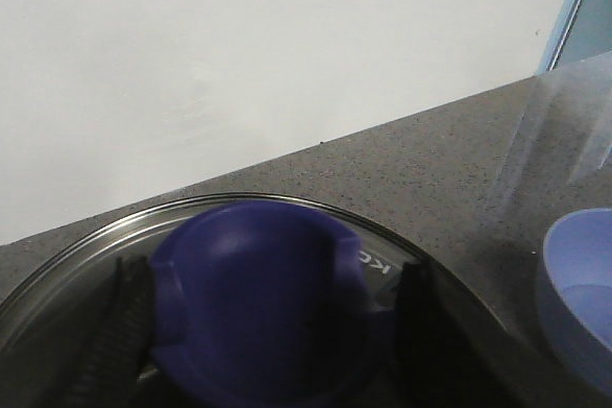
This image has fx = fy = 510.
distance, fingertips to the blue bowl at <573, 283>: 31.6 cm
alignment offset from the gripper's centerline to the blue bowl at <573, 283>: 20.4 cm to the right and 13.7 cm down
